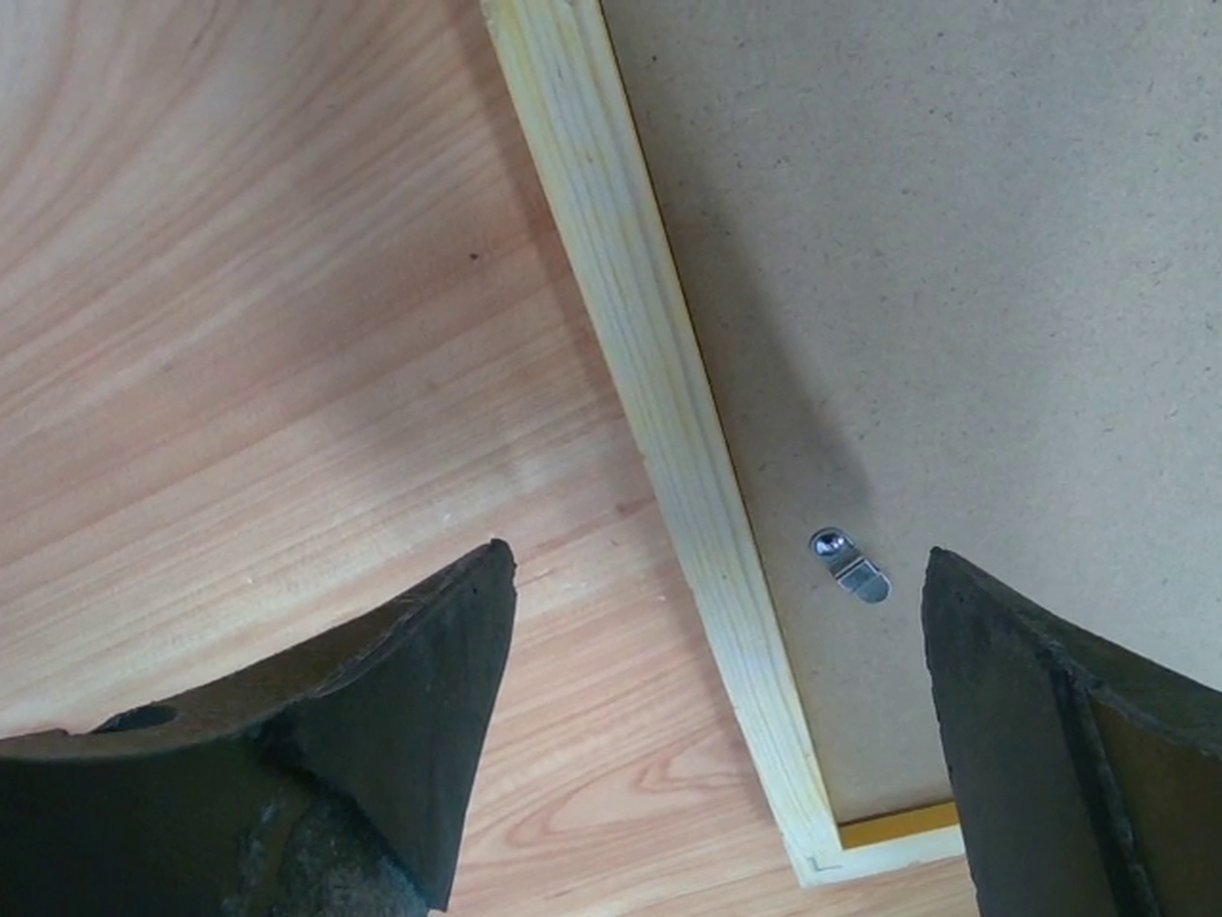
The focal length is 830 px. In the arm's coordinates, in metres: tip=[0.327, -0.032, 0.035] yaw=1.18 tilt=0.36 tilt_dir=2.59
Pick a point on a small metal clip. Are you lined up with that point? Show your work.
Small metal clip: at (858, 574)
Where the gripper would land: (711, 519)
Offset right in the picture ≈ 0.033 m
Offset up in the picture ≈ -0.021 m
Picture right, in the arm's axes = (cos(yaw), sin(yaw)) = (cos(1.18), sin(1.18)) = (0.381, 0.925)
Picture up, in the arm's axes = (-sin(yaw), cos(yaw)) = (-0.925, 0.381)
Move = offset right × picture right + offset up × picture up = 0.033 × (0.381, 0.925) + (-0.021) × (-0.925, 0.381) = (0.032, 0.023) m
Goal = tip + move = (0.327, -0.032) + (0.032, 0.023) = (0.359, -0.009) m
Distance to move = √(0.032² + 0.023²) = 0.039 m
Lined up (within 0.02 m)? 0.039 ≥ 0.02, so no
